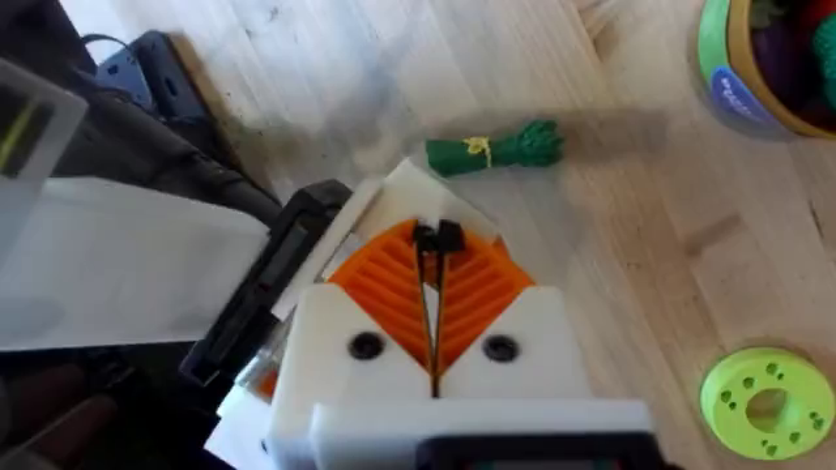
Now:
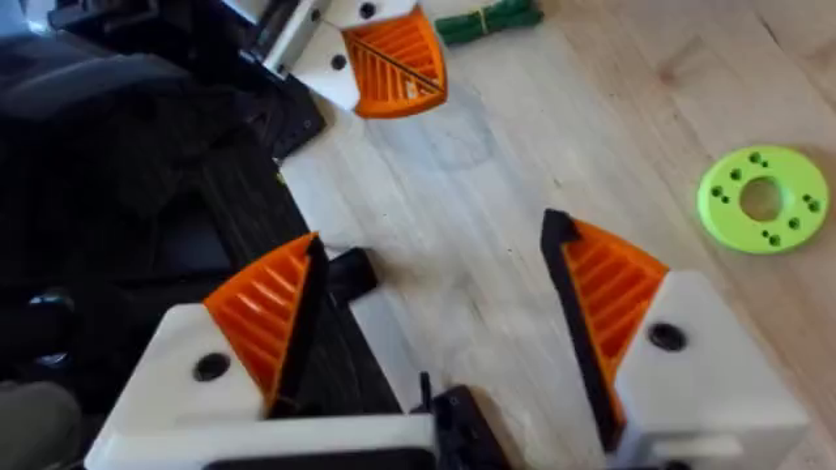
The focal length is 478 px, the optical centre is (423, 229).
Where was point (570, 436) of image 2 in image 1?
out of view
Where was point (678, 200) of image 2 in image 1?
[681, 387]
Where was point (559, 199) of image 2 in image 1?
hidden
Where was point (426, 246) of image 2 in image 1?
hidden
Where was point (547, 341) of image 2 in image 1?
out of view
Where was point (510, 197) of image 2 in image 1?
hidden
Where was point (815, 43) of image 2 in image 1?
out of view
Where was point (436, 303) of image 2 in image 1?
hidden
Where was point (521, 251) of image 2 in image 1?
hidden
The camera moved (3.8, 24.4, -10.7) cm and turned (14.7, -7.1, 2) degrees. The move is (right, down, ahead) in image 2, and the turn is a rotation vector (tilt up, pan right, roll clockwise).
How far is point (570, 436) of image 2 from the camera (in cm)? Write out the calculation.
Same point in image 1: out of view, so can't triangulate
Depth by eye ≈ 43.0 cm
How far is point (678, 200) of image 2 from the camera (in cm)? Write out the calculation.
Same point in image 1: (681, 387)
Lens distortion: small
Corrected for the turn = (681, 387) rotated by (-14.7, 7.1, -2) degrees = (816, 549)
Shift in y = 549 − 200 = 349 px
Pixels from centre = 549 − 229 = 320 px
Depth = (focal length × move down − pixels from centre × move ahead) ÷ shift = (478 × 24.4 − 320 × (-10.7)) ÷ 349 = (11663.2 − (-3424)) ÷ 349 = 15087.2 ÷ 349 = 43.2 cm
